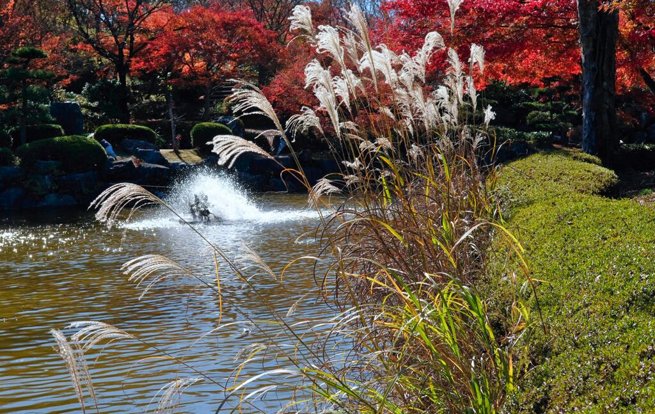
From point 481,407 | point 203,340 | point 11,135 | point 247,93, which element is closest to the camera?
point 481,407

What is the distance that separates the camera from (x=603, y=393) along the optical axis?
2145mm

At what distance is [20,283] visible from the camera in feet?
22.9

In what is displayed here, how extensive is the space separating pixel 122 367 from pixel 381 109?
2.66 metres

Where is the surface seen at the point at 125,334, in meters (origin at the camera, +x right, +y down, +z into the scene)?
(-0.72, 0.45, 2.11)

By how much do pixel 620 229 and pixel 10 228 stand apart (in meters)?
11.1

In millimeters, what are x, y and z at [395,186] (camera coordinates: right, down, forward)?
(362, -109, 3162)

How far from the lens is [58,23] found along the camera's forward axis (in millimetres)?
25531

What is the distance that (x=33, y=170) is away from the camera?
50.3 feet

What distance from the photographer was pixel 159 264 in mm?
2080

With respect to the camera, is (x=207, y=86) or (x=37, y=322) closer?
(x=37, y=322)

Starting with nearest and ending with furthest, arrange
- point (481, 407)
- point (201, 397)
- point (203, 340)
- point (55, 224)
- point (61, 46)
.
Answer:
1. point (481, 407)
2. point (201, 397)
3. point (203, 340)
4. point (55, 224)
5. point (61, 46)

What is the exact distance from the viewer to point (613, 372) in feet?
7.34

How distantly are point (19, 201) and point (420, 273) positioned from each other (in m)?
14.6

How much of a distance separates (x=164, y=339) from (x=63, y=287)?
2555 mm

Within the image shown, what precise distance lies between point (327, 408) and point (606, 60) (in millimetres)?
8185

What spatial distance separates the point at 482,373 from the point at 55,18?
2594 centimetres

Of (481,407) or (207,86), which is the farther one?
(207,86)

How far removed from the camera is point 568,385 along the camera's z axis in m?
2.30

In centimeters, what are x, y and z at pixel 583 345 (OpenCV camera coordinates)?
(107, 58, 249)

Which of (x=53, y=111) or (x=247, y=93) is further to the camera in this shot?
(x=53, y=111)

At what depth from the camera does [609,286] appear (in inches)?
113

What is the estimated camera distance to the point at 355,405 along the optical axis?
8.11 ft
